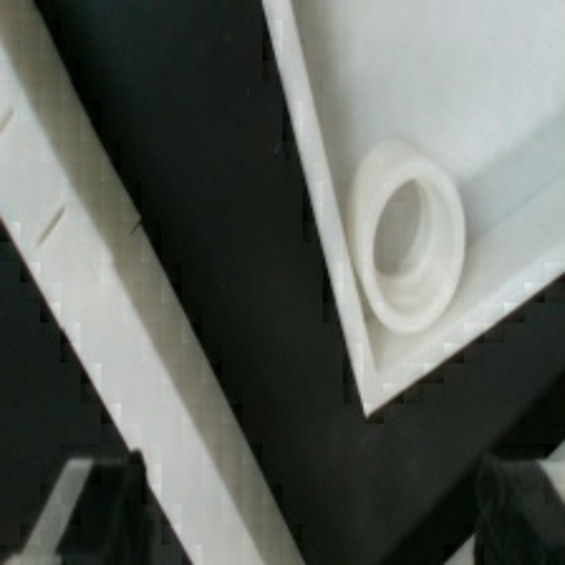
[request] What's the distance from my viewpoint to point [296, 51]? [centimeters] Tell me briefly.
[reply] 10.6 centimeters from the camera.
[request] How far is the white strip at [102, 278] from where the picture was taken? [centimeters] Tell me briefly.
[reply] Around 11.6 centimeters.
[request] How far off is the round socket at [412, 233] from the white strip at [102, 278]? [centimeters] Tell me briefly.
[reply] It's about 10.2 centimeters.
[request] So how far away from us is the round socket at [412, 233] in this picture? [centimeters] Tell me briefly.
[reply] 14.2 centimeters.
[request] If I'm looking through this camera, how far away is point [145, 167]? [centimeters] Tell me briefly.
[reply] It's about 13.8 centimeters away.
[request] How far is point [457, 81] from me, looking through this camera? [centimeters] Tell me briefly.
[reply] Point [457, 81] sits about 14.3 centimeters away.
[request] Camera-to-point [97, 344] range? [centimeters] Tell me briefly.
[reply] That's 11.9 centimeters.
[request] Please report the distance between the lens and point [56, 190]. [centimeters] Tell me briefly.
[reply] Approximately 11.0 centimeters.
